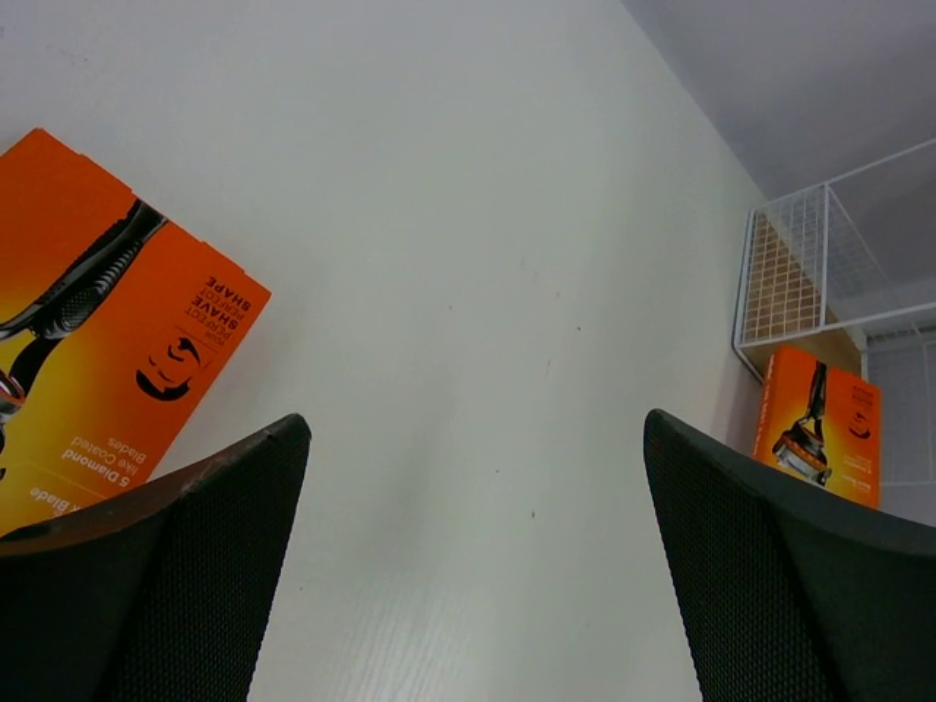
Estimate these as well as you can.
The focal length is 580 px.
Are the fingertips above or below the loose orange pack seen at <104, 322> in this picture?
below
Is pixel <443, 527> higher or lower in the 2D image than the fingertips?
lower
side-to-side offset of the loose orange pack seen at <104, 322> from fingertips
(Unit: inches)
left 5.2 inches
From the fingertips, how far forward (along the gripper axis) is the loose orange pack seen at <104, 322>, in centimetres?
about 5.8 centimetres
